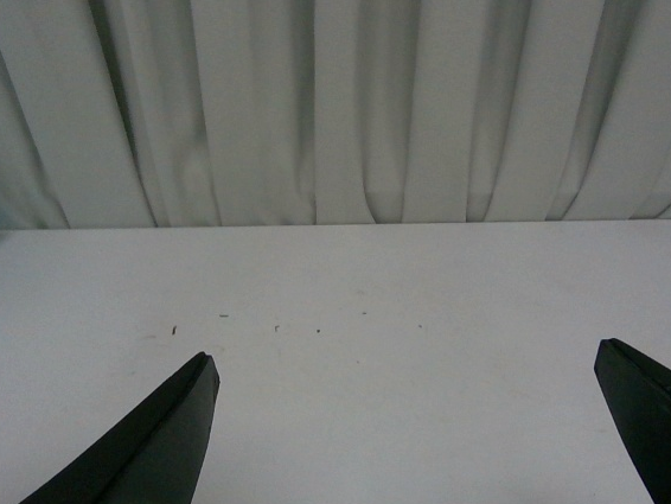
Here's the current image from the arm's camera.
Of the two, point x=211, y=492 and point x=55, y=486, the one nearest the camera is point x=55, y=486.
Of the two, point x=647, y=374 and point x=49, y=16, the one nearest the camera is point x=647, y=374.
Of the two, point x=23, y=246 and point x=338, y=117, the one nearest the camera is point x=338, y=117.
